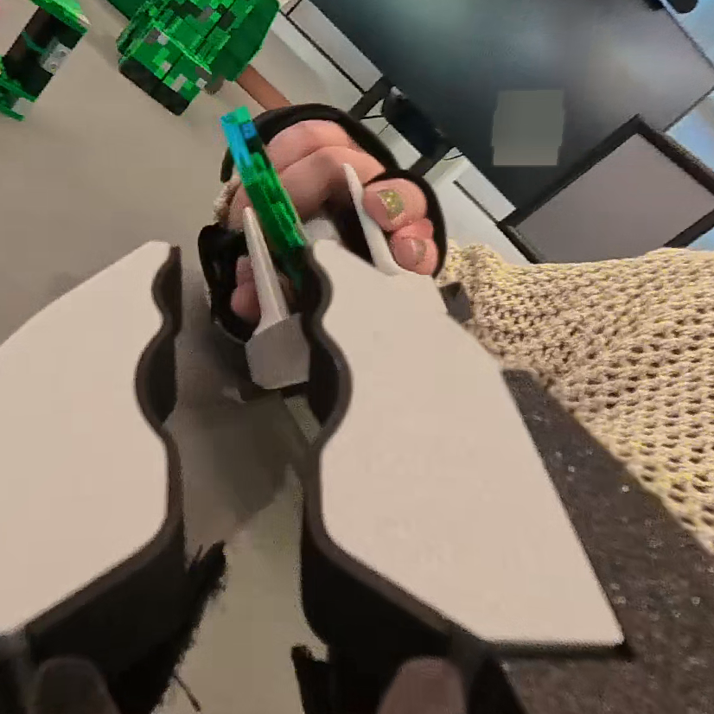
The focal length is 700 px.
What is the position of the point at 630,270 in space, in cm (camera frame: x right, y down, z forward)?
(14.6, -5.2, 41.4)

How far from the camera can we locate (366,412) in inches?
3.53

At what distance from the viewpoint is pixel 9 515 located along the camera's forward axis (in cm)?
7.0

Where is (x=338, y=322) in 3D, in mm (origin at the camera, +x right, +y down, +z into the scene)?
(-4, -6, 104)

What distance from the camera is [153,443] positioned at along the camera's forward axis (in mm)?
80

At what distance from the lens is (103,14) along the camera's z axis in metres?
0.655

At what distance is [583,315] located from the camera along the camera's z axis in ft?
1.325

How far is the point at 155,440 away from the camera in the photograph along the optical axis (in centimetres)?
8.1

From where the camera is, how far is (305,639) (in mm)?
243

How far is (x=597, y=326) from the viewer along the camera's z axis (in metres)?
0.394

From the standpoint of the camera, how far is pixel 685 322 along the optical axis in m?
0.371
